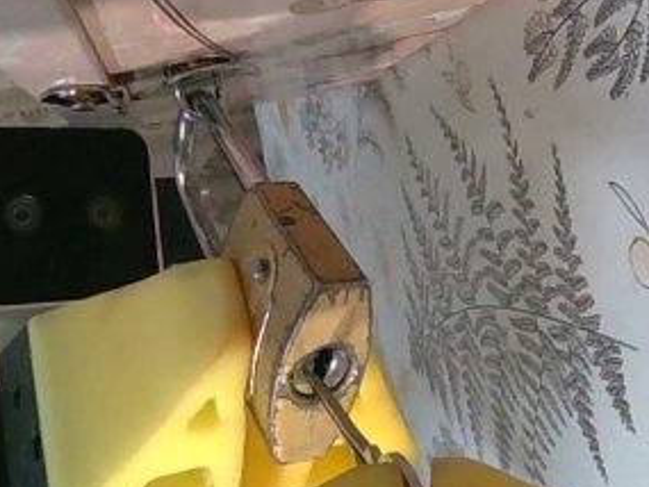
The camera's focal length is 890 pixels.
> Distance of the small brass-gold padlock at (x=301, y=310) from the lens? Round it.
11 centimetres
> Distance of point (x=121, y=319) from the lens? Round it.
13 centimetres
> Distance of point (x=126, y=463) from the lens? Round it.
12 centimetres
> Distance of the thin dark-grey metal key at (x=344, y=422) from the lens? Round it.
12 centimetres
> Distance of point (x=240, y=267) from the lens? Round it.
13 centimetres
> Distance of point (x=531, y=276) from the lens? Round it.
17 centimetres
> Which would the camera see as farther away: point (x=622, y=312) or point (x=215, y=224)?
Point (x=215, y=224)
